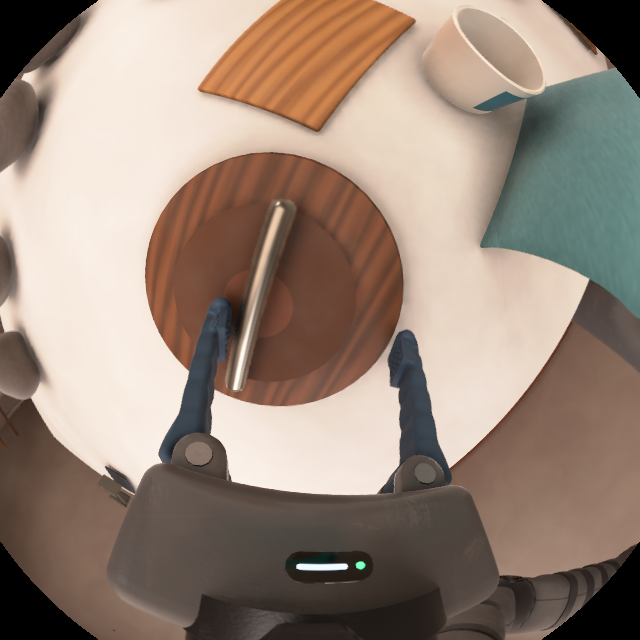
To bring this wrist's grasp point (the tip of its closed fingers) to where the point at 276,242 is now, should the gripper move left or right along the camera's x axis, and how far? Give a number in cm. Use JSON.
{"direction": "left", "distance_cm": 2.2}

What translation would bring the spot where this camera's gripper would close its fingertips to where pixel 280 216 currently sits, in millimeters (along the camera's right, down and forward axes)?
(-18, -69, -50)

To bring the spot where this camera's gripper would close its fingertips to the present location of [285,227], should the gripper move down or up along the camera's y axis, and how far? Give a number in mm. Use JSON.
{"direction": "up", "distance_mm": 64}

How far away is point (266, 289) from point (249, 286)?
1.1 cm

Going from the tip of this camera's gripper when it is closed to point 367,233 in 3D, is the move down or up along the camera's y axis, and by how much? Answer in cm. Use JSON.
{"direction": "up", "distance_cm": 7.0}

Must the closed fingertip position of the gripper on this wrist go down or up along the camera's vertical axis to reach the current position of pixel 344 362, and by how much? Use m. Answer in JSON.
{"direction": "down", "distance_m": 0.028}

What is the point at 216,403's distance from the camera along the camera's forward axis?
9.93 inches

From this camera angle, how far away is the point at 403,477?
0.063 meters

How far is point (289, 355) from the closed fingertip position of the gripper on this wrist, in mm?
33

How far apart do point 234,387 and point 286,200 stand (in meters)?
0.148

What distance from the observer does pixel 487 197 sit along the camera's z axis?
0.153 metres

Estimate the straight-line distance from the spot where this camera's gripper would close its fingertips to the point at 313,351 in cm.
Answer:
2.2

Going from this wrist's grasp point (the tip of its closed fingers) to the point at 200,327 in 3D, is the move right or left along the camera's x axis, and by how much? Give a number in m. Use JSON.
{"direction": "left", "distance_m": 0.097}

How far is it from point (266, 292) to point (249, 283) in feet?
0.042

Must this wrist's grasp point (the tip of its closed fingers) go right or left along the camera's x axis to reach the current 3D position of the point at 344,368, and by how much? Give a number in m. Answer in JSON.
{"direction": "right", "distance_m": 0.026}

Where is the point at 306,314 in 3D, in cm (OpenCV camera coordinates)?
(-1.0, -0.4, 17.7)

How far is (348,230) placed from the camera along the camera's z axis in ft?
0.511

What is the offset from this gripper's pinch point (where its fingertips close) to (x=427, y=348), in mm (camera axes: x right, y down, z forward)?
(113, 20, 42)

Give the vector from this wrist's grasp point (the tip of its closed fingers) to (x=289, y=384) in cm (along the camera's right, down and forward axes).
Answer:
(-2.4, 5.2, 3.7)

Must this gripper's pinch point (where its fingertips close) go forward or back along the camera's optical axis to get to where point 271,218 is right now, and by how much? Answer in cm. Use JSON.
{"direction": "back", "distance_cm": 4.9}
